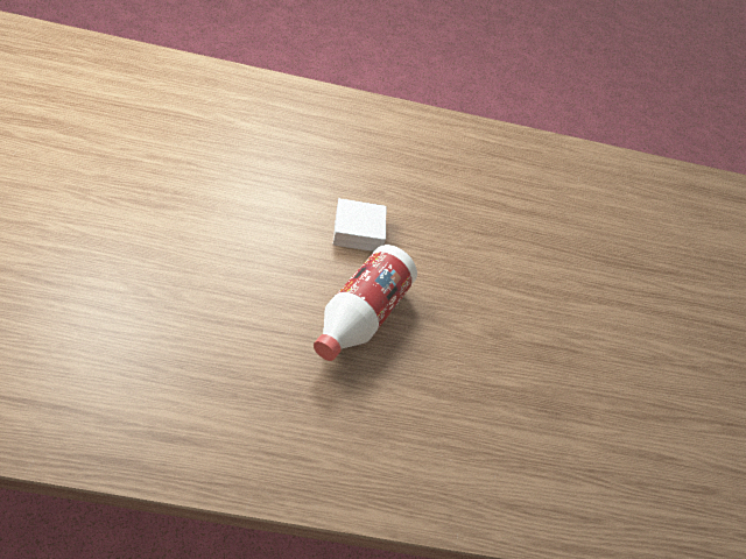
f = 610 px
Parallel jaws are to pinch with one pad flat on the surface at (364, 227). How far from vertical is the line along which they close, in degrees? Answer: 0 deg
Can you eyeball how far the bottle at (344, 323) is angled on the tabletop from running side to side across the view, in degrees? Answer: 59 deg
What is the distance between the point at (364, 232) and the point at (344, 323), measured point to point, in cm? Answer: 18.2 cm
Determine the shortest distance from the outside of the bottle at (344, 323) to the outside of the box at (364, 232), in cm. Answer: 3.6 cm
